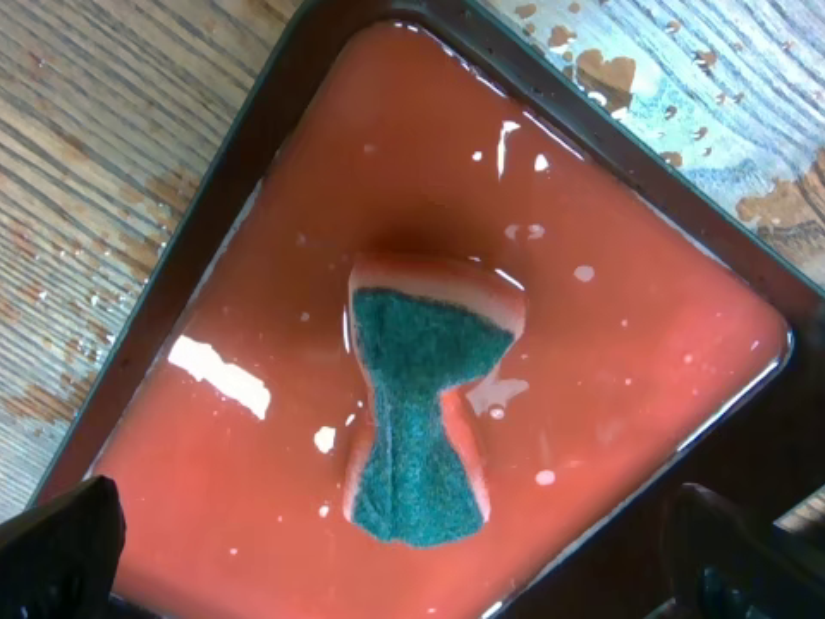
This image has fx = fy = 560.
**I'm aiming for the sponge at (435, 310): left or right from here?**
right

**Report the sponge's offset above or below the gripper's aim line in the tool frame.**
0.5 centimetres up

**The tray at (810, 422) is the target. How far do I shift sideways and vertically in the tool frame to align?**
12.7 centimetres to the right, 3.2 centimetres down

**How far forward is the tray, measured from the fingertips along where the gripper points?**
6.5 centimetres

